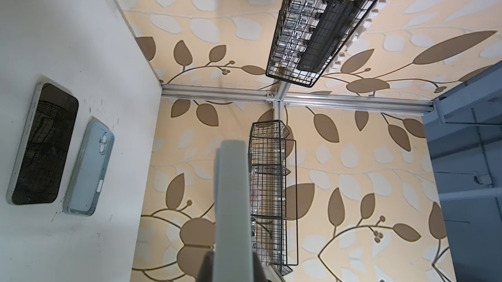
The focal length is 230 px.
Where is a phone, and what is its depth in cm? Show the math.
Pixel: (53, 109)
Endpoints: (21, 139), (67, 152)
Size in the image = √((67 - 21)² + (152 - 139)²) = 48 px
Physical size ≈ 6.4 cm
Depth = focal length × physical size / size in the image = 230 × 6.4 / 48 = 30.7 cm
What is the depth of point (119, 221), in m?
0.541
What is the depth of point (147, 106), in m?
0.664
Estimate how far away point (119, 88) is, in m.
0.506
